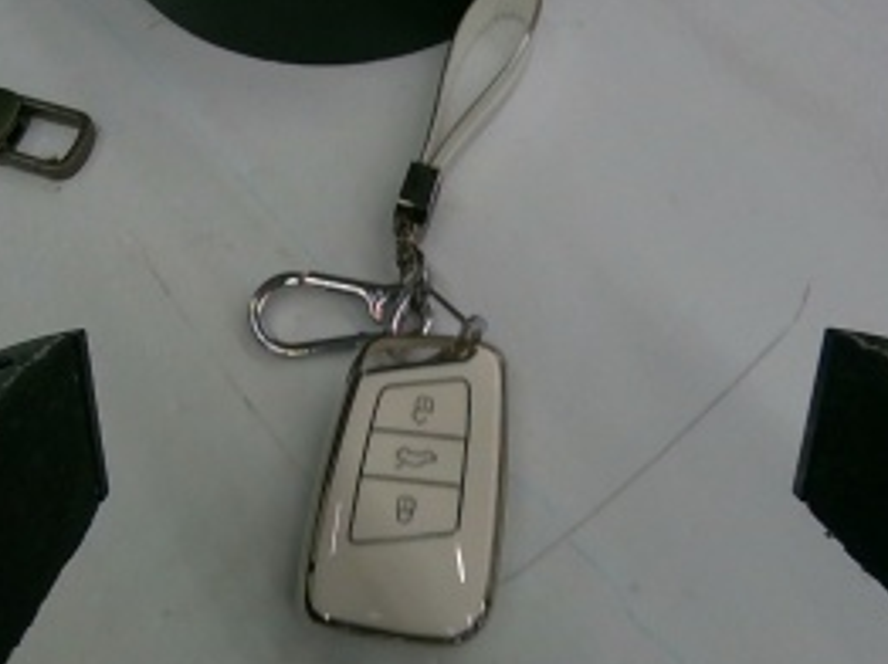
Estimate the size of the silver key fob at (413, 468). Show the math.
Actual span ≈ 6.5 cm
Opposite edges: (390, 635), (432, 337)
Span in the image = √((432 − 390)² + (635 − 337)²) = 301 px
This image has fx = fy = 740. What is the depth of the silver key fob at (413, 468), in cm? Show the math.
Distance from the camera = focal length × actual span / span in the image = 740 × 6.5 / 301 = 16.0 cm
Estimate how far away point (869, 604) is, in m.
0.162
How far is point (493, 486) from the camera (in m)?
0.157
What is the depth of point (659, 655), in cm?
15.9
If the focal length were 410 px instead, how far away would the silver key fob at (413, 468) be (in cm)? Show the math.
Distance from the camera = focal length × actual span / span in the image = 410 × 6.5 / 301 = 8.9 cm
